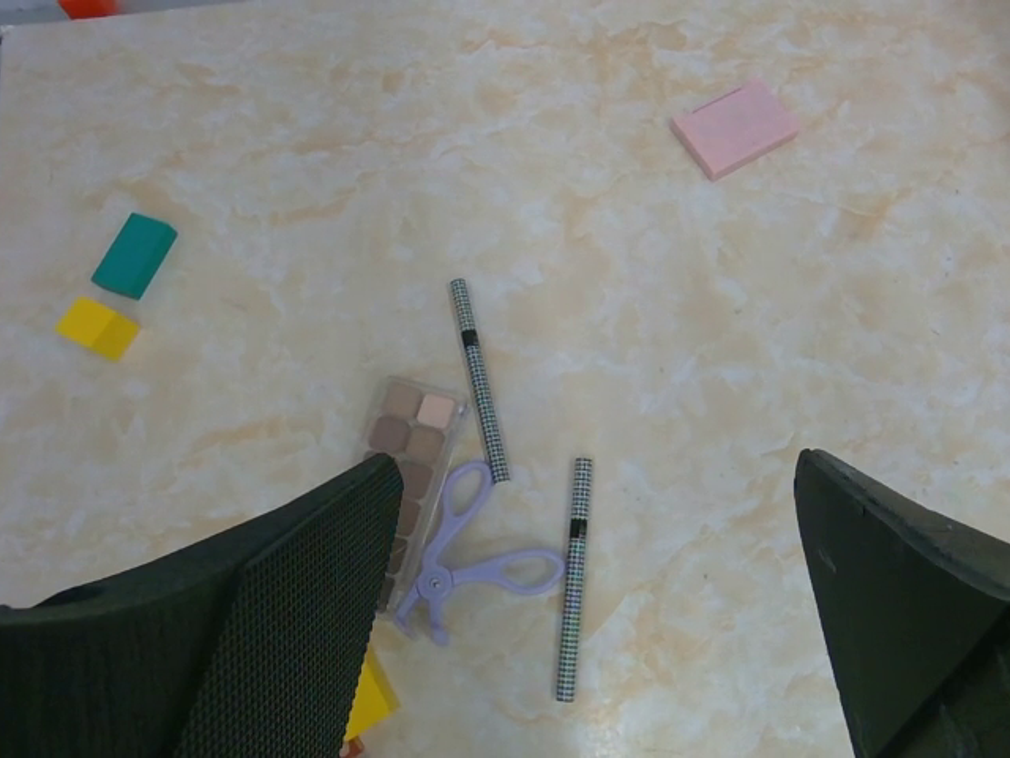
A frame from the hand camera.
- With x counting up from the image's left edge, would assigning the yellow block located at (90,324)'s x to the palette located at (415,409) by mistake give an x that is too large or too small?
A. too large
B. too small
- B. too small
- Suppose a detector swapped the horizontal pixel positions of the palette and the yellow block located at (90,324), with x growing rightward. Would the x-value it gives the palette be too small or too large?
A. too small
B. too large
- A. too small
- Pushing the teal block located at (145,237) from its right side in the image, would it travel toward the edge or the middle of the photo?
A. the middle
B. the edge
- B. the edge
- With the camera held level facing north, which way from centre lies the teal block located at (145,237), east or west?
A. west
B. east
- A. west
